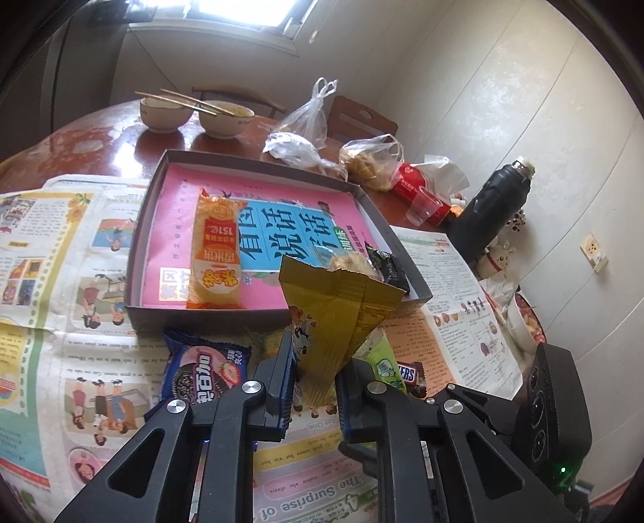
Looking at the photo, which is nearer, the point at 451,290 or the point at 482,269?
the point at 451,290

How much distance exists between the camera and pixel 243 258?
0.738 ft

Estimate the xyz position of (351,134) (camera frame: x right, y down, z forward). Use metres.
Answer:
(0.183, -0.745, 1.150)

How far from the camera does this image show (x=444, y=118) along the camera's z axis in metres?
0.920

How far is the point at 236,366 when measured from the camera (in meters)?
0.144

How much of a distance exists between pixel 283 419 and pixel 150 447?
4.5 centimetres

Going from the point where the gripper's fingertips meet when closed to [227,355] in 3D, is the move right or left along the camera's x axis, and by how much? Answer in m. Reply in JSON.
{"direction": "left", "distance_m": 0.057}

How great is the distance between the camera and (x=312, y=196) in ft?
1.171

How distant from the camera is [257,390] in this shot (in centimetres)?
7.7

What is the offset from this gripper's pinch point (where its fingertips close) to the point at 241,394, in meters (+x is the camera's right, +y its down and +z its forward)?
(-0.025, 0.005, -0.056)

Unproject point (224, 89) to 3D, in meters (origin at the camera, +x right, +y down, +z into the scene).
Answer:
(-0.453, -0.907, 0.900)

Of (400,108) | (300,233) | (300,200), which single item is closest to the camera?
(300,233)

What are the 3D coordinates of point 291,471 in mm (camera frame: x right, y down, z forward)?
(-17, 134, 130)

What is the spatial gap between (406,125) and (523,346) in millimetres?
1222

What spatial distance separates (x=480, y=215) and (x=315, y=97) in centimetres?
44.7

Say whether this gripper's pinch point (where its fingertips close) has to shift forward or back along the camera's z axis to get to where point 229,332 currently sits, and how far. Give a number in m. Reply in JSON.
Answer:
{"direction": "forward", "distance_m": 0.042}

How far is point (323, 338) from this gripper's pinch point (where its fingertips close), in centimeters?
5.1

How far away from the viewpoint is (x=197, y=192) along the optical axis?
25.3cm

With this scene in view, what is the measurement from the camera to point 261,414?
0.071 m

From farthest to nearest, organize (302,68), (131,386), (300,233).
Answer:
(302,68)
(300,233)
(131,386)

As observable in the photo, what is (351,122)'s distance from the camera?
1147mm

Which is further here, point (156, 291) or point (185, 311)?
point (156, 291)

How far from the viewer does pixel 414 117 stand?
3.497ft

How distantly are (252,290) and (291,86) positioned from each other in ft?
4.260

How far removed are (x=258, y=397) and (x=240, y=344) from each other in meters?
0.107

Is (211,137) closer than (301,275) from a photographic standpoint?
No

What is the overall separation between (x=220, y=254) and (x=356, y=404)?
5.40 inches
